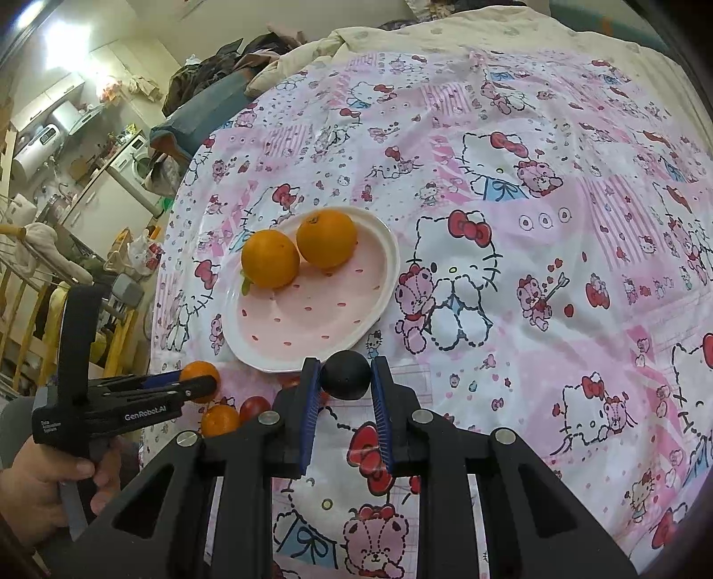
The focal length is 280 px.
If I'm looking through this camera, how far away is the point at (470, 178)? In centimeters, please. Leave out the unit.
26
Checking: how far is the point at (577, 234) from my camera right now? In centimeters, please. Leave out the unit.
18
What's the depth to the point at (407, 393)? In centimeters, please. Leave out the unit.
9
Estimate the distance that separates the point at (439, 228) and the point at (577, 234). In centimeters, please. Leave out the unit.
14
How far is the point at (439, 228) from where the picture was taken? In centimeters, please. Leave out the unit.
24
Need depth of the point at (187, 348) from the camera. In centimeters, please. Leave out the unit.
29
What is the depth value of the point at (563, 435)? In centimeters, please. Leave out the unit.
12
